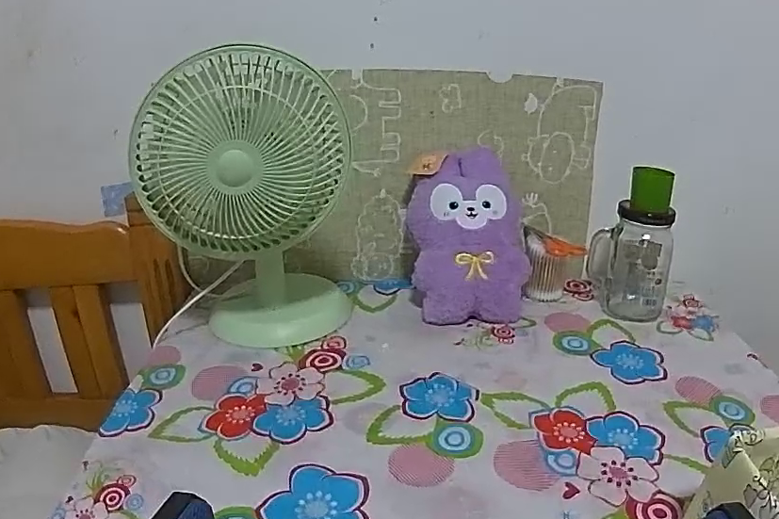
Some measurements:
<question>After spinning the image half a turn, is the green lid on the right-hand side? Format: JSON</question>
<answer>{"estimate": "no"}</answer>
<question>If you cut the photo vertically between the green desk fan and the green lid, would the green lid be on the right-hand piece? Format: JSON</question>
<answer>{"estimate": "yes"}</answer>
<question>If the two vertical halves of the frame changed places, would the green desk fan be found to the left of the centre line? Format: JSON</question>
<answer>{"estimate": "no"}</answer>
